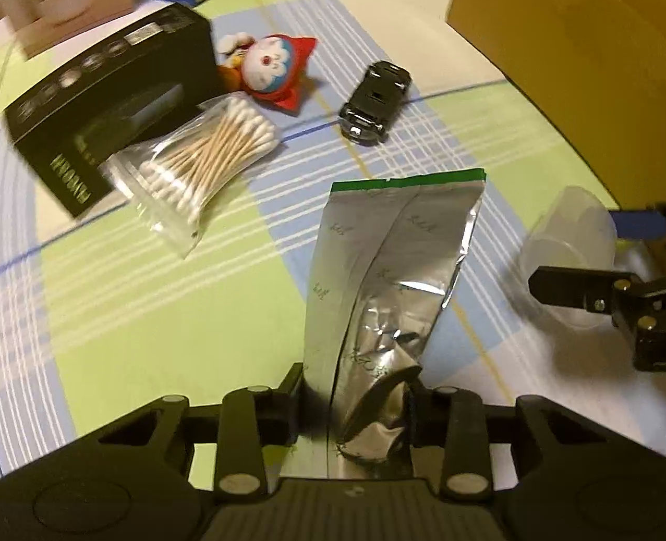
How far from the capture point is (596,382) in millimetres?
190

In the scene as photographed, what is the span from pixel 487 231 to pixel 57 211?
0.919 ft

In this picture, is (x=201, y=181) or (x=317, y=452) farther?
(x=201, y=181)

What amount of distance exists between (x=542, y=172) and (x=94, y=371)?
12.50 inches

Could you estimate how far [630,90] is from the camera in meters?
0.185

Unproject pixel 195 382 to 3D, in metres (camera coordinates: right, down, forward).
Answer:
(-0.069, 0.055, 0.180)

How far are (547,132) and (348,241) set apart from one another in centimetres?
23.8

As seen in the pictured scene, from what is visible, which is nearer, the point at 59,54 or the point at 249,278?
the point at 249,278

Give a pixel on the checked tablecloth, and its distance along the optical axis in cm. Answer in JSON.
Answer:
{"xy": [130, 323], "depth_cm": 18.9}

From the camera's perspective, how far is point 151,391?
176 millimetres

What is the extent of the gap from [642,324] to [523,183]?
6.58 inches

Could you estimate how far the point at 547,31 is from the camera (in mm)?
223

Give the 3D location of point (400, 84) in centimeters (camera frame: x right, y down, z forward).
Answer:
(4.5, -12.8, 24.3)

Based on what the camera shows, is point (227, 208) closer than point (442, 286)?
No

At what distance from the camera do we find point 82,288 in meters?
0.194

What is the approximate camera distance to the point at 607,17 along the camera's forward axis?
6.65 inches

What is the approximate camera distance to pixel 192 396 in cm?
17.7

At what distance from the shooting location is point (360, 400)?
120 millimetres
